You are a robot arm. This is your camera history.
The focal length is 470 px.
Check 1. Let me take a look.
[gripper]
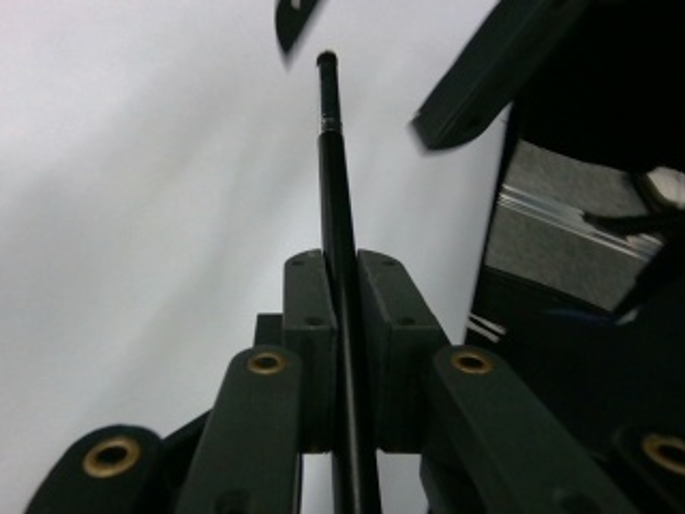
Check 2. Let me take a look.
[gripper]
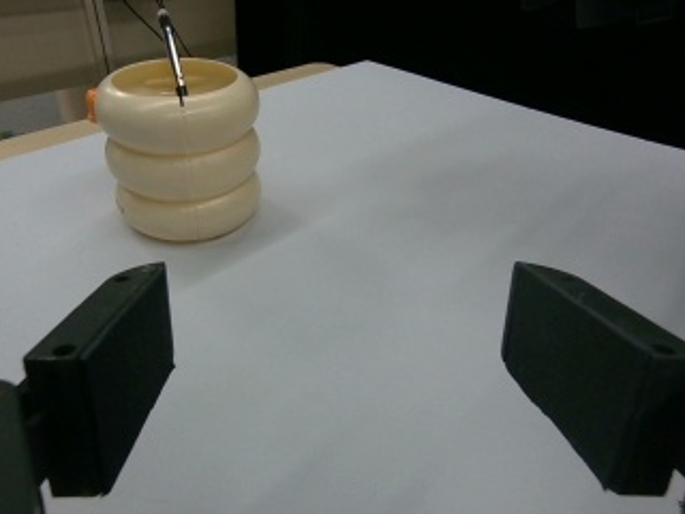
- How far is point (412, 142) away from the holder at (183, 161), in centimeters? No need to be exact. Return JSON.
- {"value_cm": 27}
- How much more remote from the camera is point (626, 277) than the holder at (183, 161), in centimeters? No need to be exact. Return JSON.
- {"value_cm": 5}
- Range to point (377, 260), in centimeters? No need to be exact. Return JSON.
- {"value_cm": 32}
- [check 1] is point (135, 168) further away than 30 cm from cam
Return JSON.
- {"value": false}
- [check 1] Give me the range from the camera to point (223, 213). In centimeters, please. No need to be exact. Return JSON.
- {"value_cm": 21}
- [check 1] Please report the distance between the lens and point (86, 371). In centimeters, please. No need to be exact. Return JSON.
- {"value_cm": 15}
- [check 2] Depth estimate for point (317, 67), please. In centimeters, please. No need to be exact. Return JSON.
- {"value_cm": 69}
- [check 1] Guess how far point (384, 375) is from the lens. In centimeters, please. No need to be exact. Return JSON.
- {"value_cm": 8}
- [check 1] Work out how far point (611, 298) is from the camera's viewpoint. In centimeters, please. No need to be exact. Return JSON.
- {"value_cm": 123}
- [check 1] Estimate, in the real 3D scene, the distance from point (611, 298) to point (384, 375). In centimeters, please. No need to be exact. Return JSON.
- {"value_cm": 133}
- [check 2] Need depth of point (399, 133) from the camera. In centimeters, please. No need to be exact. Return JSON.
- {"value_cm": 49}
